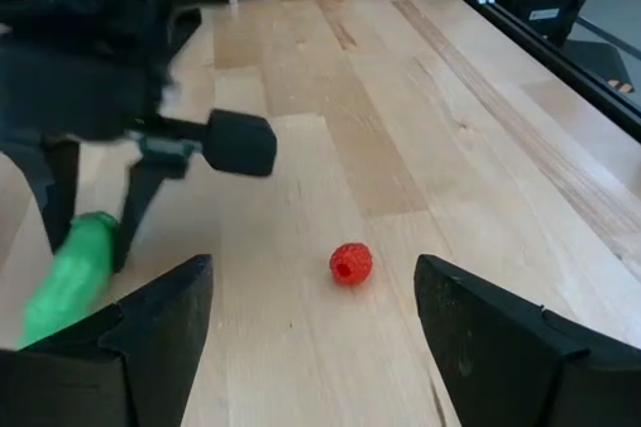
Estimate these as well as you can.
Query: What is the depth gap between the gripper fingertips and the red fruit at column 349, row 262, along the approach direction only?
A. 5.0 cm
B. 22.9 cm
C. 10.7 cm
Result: C. 10.7 cm
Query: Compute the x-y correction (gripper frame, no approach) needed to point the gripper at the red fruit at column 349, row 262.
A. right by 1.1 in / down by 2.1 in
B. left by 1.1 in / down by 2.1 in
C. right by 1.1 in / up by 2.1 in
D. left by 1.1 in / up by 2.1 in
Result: A. right by 1.1 in / down by 2.1 in
